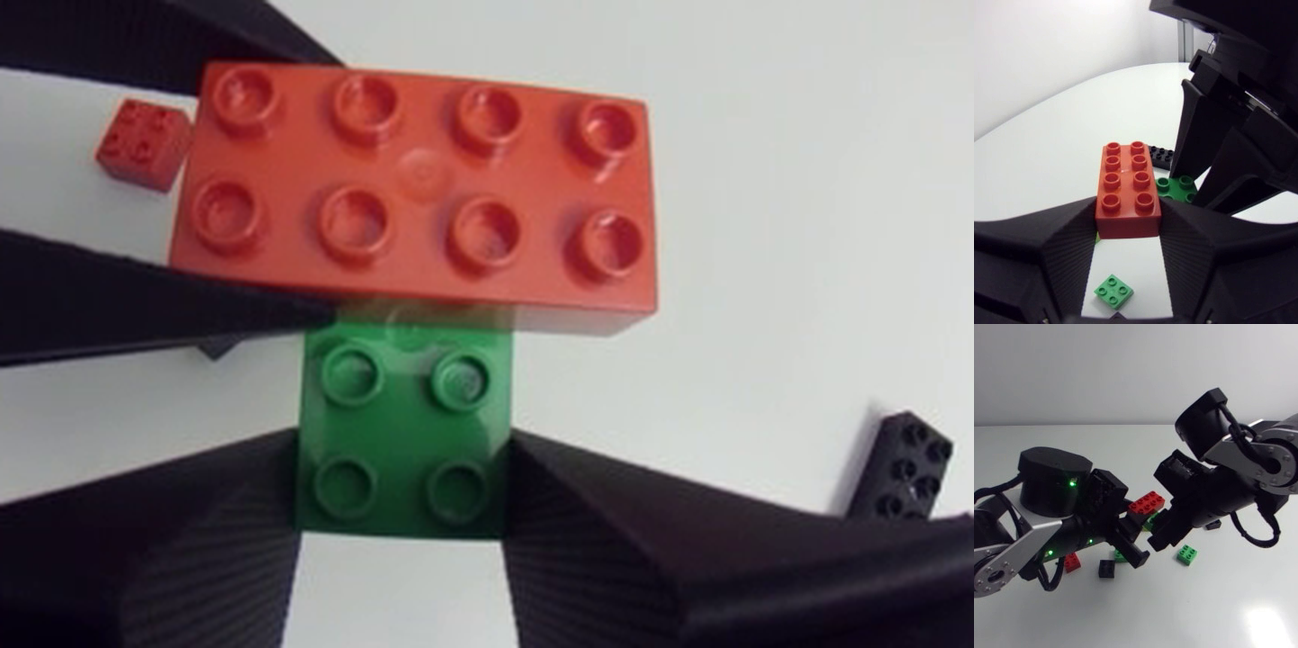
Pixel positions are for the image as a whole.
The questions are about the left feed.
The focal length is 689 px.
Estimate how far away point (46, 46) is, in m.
0.09
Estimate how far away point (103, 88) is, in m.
0.30
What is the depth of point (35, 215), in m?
0.28
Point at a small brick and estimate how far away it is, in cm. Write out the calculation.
Location: (411, 434)
Endpoints: (301, 421), (512, 429)
Size in pixels = sqrt((512 - 301)**2 + (429 - 421)**2) = 211 px
Real size ~ 3.1 cm
Distance from the camera = focal length * real size / size in pixels = 689 * 3.1 / 211 = 10.1 cm
